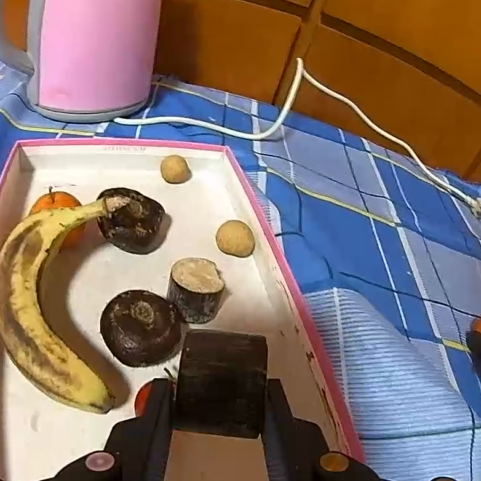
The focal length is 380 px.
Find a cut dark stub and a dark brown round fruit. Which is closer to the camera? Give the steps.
Cut dark stub: at (194, 281), depth ≈ 22.0 cm
Dark brown round fruit: at (140, 323), depth ≈ 19.3 cm
Comparison: 19.3 < 22.0
Closer to the camera: dark brown round fruit
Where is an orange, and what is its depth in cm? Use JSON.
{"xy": [55, 198], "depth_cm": 22.3}
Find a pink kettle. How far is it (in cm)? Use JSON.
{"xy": [92, 29], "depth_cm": 28.2}
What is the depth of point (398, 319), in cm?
29.3
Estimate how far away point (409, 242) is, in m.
0.379
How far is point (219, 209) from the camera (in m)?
0.310
